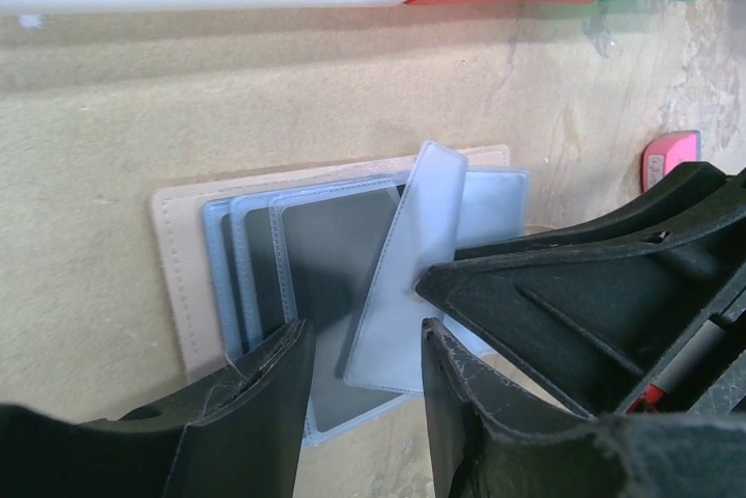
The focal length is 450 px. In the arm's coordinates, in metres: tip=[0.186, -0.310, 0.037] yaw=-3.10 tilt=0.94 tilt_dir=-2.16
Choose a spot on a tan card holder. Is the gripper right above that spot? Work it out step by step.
Tan card holder: at (173, 272)
Where the gripper would land: (329, 314)
Error right in the image ≈ -0.052 m
Error up in the image ≈ 0.020 m
Image right, in the arm's axes = (cos(yaw), sin(yaw)) = (cos(-3.10), sin(-3.10)) = (-0.999, -0.042)
Image up, in the arm's axes = (-sin(yaw), cos(yaw)) = (0.042, -0.999)
Move = error right × image right + error up × image up = -0.052 × (-0.999, -0.042) + 0.020 × (0.042, -0.999) = (0.053, -0.018) m
Target = tip + move = (0.186, -0.310) + (0.053, -0.018) = (0.239, -0.328) m
Length of the move = √(0.053² + (-0.018)²) = 0.056 m
Lined up (within 0.02 m)? 0.056 ≥ 0.02, so no
